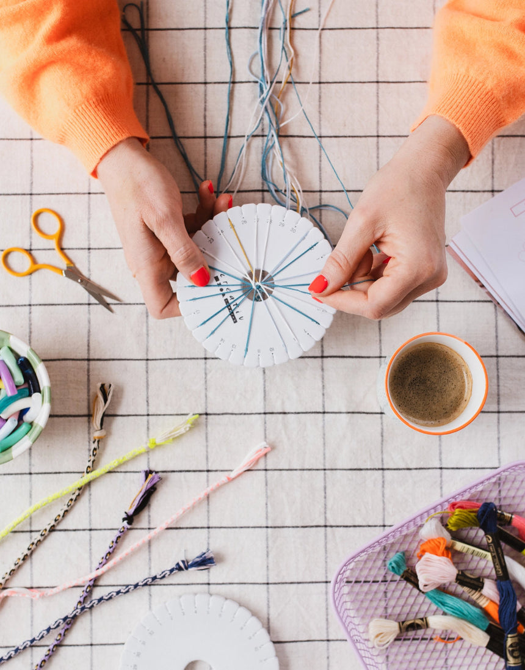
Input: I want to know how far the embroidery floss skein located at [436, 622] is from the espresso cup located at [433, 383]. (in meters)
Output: 0.205 m
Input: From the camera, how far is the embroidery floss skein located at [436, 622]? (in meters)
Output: 0.628 m
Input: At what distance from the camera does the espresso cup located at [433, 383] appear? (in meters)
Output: 0.633 m
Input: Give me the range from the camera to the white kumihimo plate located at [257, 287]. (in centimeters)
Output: 58.9 cm
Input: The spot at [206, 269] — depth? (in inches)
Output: 22.9 in
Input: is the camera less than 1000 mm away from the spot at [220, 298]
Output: yes
